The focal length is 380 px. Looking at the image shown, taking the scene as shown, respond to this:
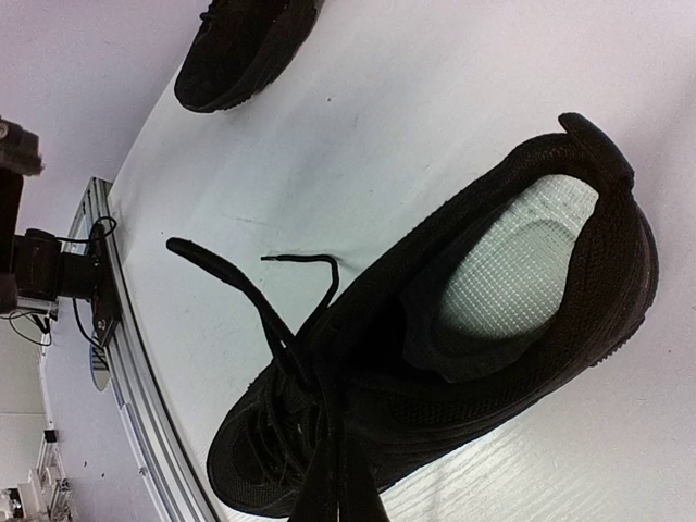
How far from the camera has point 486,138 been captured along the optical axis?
0.656 feet

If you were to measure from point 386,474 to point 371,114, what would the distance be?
0.735ft

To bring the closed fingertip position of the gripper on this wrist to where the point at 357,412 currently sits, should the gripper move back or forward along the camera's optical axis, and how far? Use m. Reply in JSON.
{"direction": "forward", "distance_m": 0.022}

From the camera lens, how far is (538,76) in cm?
18.4

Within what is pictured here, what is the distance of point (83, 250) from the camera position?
1.705 ft

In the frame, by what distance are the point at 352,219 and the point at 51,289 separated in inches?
15.91

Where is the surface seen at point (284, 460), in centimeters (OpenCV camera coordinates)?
(-2.5, 8.9, 15.1)

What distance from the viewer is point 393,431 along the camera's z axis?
11.2cm

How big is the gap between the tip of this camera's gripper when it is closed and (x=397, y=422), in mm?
24

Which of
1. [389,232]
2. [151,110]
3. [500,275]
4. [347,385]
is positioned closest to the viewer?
[347,385]

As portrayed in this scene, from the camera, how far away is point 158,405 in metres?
0.345

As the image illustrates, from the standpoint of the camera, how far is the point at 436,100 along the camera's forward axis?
223mm

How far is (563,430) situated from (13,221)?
0.305 m

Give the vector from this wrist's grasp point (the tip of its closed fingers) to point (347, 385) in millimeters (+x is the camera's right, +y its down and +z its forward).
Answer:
(0, -11, 24)

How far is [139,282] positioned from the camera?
1.376ft

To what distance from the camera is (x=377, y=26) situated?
0.263m

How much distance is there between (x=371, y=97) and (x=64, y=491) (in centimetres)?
88.3

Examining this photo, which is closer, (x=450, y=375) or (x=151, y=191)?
(x=450, y=375)

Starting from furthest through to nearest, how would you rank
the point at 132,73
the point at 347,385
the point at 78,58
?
1. the point at 132,73
2. the point at 78,58
3. the point at 347,385

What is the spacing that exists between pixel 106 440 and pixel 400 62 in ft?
1.857

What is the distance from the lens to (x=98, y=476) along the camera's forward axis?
1.395 ft

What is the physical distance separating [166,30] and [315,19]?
0.934 feet

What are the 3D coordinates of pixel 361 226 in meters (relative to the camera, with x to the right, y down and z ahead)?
(0.014, -0.023, 0.241)

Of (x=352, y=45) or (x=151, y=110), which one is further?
(x=151, y=110)

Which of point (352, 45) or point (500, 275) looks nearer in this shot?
point (500, 275)

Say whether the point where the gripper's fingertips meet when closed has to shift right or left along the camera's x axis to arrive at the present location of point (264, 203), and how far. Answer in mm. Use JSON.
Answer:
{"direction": "left", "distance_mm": 64}

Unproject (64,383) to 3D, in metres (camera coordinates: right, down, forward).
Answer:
(-0.524, 0.231, 0.554)
